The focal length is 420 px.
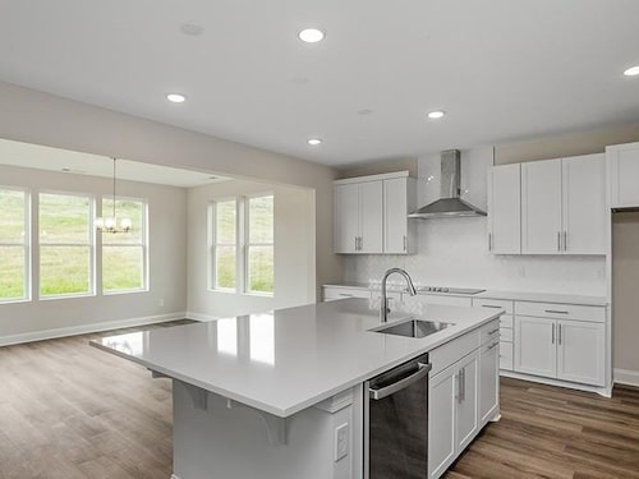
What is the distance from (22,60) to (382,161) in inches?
171

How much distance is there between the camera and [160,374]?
6.17ft

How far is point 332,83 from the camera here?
3120mm

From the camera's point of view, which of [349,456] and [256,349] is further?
[256,349]

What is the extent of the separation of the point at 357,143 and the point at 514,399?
10.2 ft

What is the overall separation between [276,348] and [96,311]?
624 centimetres

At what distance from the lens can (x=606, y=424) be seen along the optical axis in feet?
10.8

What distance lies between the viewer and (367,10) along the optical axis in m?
2.14

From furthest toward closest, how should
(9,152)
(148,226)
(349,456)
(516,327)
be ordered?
1. (148,226)
2. (9,152)
3. (516,327)
4. (349,456)

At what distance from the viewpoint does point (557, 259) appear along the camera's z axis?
4630 mm

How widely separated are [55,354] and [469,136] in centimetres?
589

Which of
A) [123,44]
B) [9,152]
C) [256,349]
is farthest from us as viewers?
[9,152]

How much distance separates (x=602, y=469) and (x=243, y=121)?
3865mm

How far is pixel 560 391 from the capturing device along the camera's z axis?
405 cm

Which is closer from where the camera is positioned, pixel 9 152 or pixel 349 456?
pixel 349 456

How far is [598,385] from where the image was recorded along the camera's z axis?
395 cm

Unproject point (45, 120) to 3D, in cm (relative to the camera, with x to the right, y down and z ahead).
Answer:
(-212, -92, 323)

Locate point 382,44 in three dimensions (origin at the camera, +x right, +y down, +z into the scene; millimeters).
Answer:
(377, -1166, 2502)

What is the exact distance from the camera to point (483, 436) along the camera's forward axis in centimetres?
306

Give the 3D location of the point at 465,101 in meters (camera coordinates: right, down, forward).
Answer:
(1.22, -1.15, 3.50)

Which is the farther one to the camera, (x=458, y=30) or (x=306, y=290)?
(x=306, y=290)

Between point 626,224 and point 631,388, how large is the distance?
64.0 inches

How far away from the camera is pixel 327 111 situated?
3.78 metres
